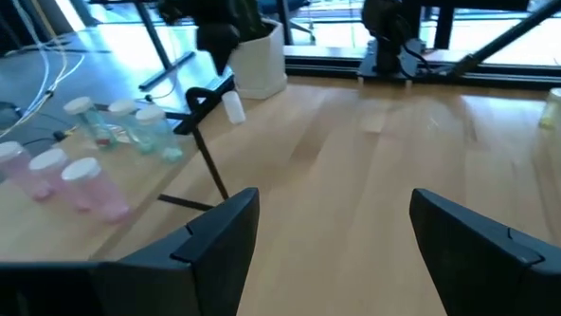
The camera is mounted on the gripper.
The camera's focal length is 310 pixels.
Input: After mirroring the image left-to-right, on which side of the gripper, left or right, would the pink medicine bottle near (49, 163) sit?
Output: right
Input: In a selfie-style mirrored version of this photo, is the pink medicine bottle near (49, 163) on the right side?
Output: yes
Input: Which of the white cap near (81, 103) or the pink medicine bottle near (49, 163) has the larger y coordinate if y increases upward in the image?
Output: the white cap
